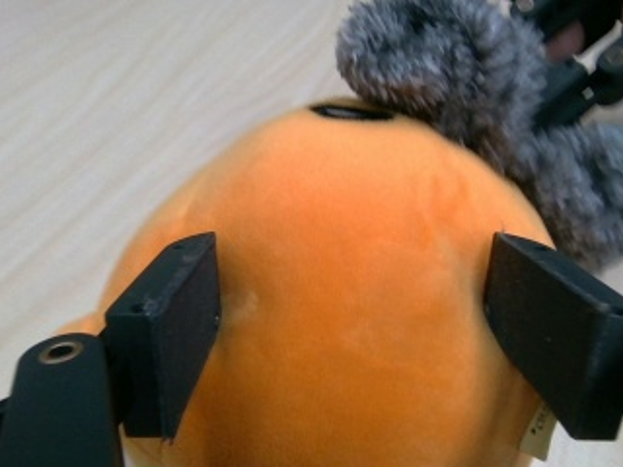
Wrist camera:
Work out how far pixel (331, 156) is from the camera's viewpoint. Tell me briefly.
=> Measured from the camera, pixel (331, 156) is 10.1 centimetres away.
What's the camera depth reading for pixel (442, 106)? Tell me briefly.
=> The estimated depth of pixel (442, 106) from the camera is 10.6 centimetres.
Taking depth into account, what's the distance between pixel (544, 236) and pixel (442, 106)? Tell me briefly.
=> The distance from pixel (544, 236) to pixel (442, 106) is 4.1 centimetres.
Depth of pixel (113, 53) from the viewer? Tell me briefly.
=> From where the picture was taken, pixel (113, 53) is about 30.6 centimetres away.
Is pixel (43, 117) or is pixel (573, 290) the farther one from the camera? Tell me briefly.
=> Between pixel (573, 290) and pixel (43, 117), the one that lies farther from the camera is pixel (43, 117).
